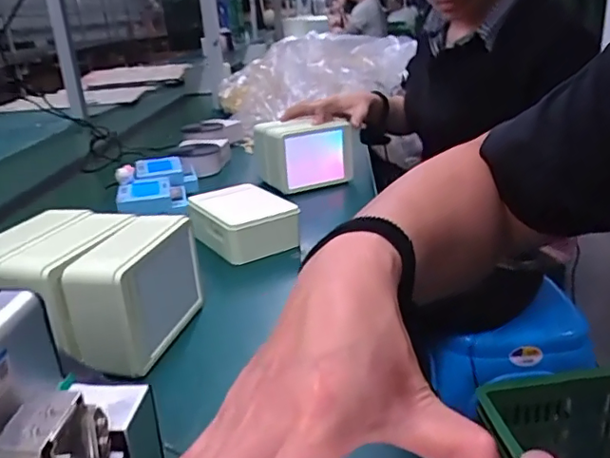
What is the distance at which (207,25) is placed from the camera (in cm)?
155.2

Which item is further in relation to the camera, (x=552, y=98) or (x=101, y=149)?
(x=101, y=149)

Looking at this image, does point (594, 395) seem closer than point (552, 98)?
No

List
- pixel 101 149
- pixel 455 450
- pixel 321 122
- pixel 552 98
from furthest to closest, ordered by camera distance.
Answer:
pixel 101 149 → pixel 321 122 → pixel 552 98 → pixel 455 450

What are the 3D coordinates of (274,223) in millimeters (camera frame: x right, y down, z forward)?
(-38, -6, 679)

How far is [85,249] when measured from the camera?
0.48m

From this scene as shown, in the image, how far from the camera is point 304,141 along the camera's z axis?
2.850 feet

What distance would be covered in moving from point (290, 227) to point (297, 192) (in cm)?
22.0

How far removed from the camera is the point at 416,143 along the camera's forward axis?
1.43 m

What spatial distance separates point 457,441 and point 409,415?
0.069 ft

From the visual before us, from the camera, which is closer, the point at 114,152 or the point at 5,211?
the point at 5,211

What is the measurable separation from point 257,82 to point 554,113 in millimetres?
1010

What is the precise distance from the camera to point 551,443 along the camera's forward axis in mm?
975

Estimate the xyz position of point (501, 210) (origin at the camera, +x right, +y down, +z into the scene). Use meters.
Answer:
(0.140, -0.013, 0.394)

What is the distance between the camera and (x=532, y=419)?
965 mm

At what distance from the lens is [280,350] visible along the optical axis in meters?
0.24

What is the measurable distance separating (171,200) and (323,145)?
0.839ft

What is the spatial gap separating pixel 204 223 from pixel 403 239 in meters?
0.44

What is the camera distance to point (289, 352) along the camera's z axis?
0.24 metres

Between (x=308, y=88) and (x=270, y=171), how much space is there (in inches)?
16.96

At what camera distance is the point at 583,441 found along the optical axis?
979 mm

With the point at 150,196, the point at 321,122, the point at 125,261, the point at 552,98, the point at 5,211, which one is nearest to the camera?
the point at 552,98

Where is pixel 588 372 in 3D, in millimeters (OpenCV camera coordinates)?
(491, 248, 955)
